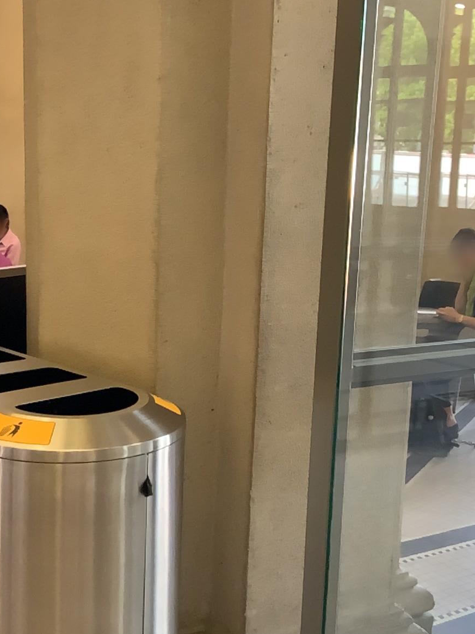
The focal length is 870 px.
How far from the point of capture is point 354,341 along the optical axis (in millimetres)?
2321

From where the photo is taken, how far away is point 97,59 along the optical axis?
2356 millimetres

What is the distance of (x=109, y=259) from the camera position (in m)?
2.40

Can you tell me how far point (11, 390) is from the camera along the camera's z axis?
2.08 metres

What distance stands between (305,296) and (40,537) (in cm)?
90

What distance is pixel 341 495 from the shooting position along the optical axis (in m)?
2.35

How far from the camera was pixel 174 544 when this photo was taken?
8.05 ft

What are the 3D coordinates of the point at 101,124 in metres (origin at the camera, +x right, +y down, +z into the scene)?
(-0.37, -0.52, 2.37)

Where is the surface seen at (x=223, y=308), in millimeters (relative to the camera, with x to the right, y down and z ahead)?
(-36, -23, 2331)

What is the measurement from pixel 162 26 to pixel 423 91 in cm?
77

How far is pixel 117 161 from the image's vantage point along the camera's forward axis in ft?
7.65

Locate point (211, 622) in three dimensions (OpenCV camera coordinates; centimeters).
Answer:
(-7, 86, 243)

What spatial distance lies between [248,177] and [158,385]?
23.6 inches

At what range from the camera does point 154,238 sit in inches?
89.3

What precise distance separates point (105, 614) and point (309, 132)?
1.22 m

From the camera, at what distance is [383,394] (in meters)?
2.49

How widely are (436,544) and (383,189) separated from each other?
1963 mm
